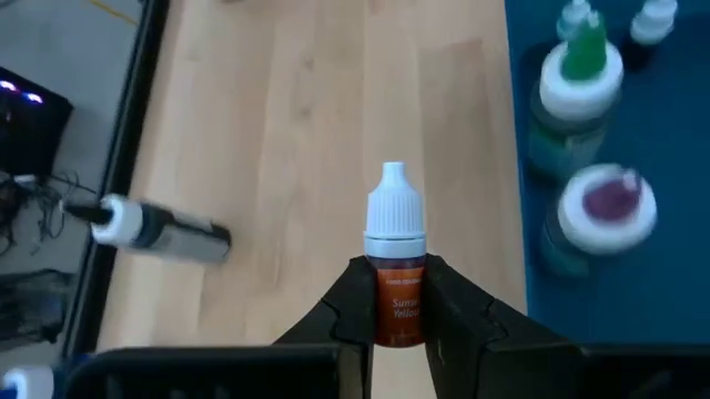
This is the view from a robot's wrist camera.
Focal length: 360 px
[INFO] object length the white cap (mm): 26
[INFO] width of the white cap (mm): 15
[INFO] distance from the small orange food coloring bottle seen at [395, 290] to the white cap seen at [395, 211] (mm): 20
